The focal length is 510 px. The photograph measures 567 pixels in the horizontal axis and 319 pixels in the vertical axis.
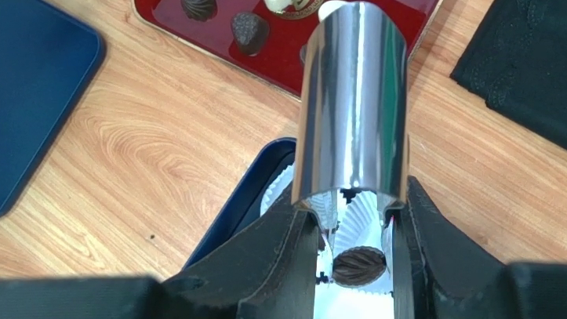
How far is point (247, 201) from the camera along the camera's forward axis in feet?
1.19

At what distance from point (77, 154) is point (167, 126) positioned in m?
0.08

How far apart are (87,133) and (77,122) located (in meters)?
0.01

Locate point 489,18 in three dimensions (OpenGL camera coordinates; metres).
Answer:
(0.160, 0.109, -0.369)

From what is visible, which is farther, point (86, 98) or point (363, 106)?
point (86, 98)

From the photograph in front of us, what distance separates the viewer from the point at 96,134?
44.9 centimetres

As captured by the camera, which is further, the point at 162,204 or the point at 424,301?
the point at 162,204

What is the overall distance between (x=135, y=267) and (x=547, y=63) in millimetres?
356

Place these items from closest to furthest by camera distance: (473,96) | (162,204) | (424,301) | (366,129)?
(424,301) → (366,129) → (473,96) → (162,204)

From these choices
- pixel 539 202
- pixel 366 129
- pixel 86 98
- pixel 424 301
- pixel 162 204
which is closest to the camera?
pixel 424 301

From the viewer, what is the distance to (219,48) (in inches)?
16.96

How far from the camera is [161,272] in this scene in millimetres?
416

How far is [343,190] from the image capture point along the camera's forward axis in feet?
0.37

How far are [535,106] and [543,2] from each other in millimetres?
84

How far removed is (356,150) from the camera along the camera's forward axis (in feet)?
0.37

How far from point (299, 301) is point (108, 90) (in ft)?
1.26

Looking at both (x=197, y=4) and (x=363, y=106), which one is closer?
(x=363, y=106)

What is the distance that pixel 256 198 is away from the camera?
366mm

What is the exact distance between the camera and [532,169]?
1.164ft

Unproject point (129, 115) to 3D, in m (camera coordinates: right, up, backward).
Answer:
(-0.128, 0.038, -0.444)

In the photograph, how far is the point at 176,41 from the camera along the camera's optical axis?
1.456ft

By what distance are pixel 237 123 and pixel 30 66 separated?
0.661 feet

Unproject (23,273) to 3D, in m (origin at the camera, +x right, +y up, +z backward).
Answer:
(-0.208, -0.091, -0.446)
